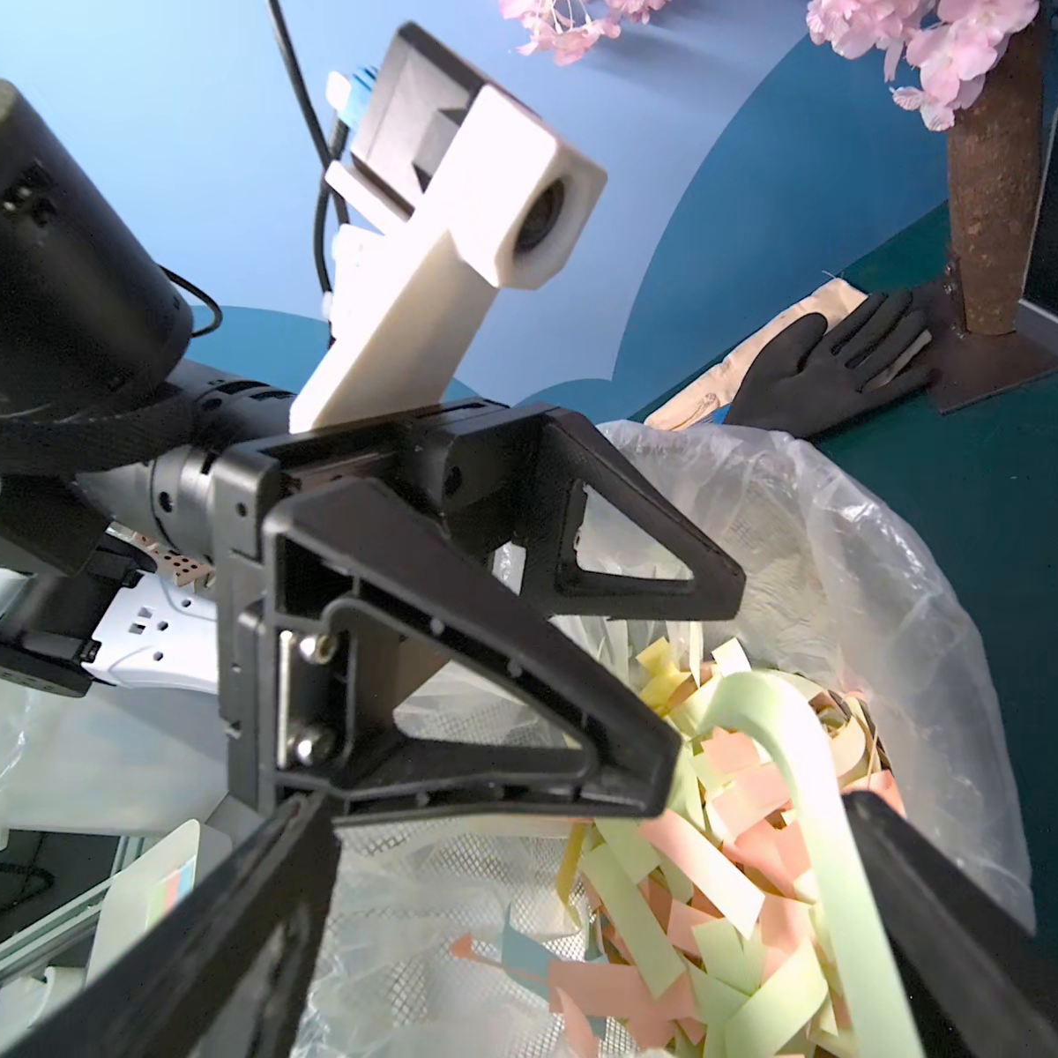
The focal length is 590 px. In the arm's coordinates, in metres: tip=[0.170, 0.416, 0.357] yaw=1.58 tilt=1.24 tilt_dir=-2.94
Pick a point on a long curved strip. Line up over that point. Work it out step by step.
Long curved strip: at (802, 779)
Spot straight below the gripper: (874, 998)
Gap right in the image: about 0.034 m (as if seen from straight overhead; perspective puts the point's pixel left of the landing spot)
Gap up in the image: about 0.009 m
Image right, in the arm's axes = (cos(yaw), sin(yaw)) = (cos(1.58), sin(1.58)) = (-0.009, 1.000)
Image up, in the arm's axes = (-sin(yaw), cos(yaw)) = (-1.000, -0.009)
Move = gap right * image right + gap up * image up = 0.034 * (-0.009, 1.000) + 0.009 * (-1.000, -0.009) = (-0.009, 0.034) m
Target = tip + move = (0.170, 0.416) + (-0.009, 0.034) = (0.161, 0.450) m
Length of the move = sqrt((-0.009)^2 + 0.034^2) = 0.035 m
Lined up before moving (within 0.02 m)? 0.035 >= 0.02, so no
